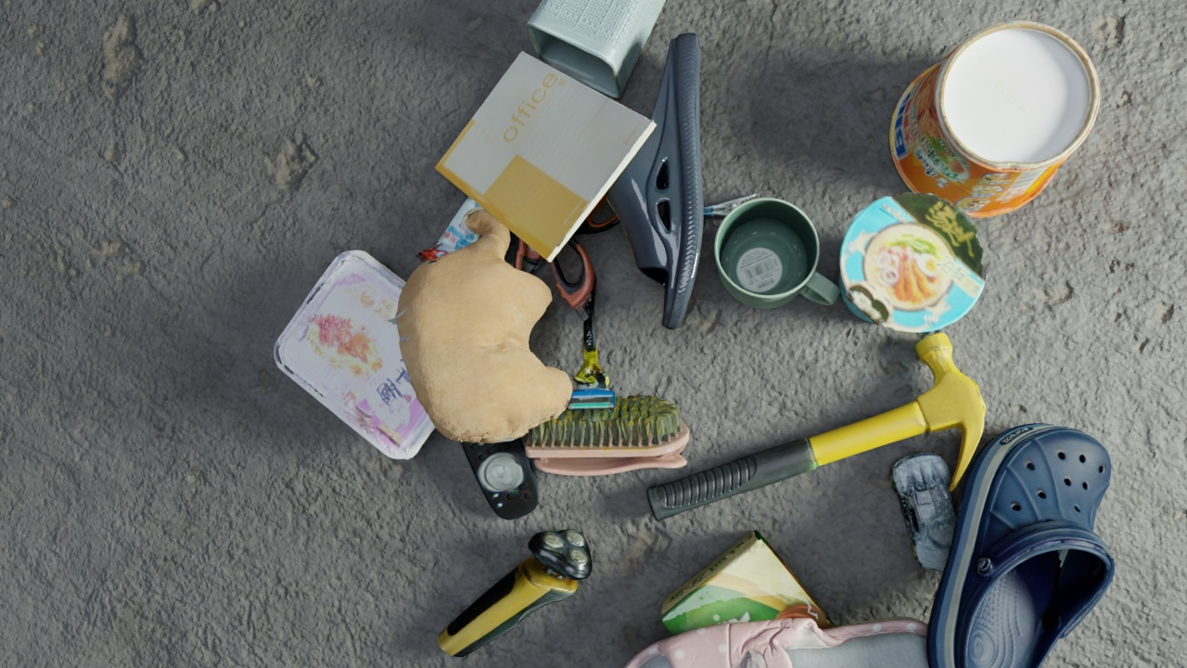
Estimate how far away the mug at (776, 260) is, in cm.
73.3
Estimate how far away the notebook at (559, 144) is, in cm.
76.8
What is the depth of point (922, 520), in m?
0.72
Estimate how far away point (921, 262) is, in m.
0.66
